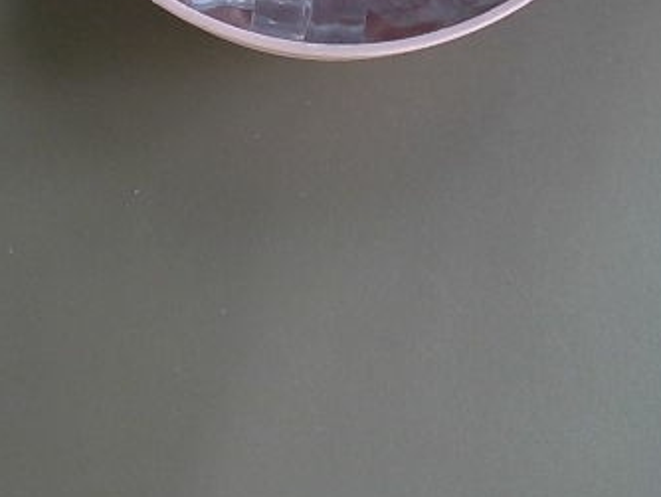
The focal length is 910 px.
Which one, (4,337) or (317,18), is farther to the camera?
(4,337)

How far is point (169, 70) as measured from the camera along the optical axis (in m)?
0.359

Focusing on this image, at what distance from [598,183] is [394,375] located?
110 mm

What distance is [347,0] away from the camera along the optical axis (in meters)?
0.311

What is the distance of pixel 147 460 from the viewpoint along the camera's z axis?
35.6 centimetres

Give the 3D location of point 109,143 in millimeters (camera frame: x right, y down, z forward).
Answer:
(-88, -42, 357)

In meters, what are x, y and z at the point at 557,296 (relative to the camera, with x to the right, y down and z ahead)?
(0.088, 0.018, 0.367)

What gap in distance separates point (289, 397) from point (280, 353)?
0.017 metres

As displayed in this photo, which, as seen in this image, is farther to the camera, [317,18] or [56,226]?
[56,226]

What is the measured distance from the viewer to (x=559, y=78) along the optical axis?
369mm

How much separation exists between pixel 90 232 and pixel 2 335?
5.3 centimetres

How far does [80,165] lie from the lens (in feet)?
1.167

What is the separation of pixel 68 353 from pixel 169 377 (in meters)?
0.041

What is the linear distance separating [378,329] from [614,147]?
0.385 ft

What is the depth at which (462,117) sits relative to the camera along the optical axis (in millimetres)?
366

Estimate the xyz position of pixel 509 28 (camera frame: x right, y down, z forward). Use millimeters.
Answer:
(71, -88, 368)

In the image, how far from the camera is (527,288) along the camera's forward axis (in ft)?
1.203

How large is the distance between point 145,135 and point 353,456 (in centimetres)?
14.9

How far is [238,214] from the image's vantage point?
0.360 metres

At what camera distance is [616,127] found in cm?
37.0

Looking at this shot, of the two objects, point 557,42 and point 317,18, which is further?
point 557,42
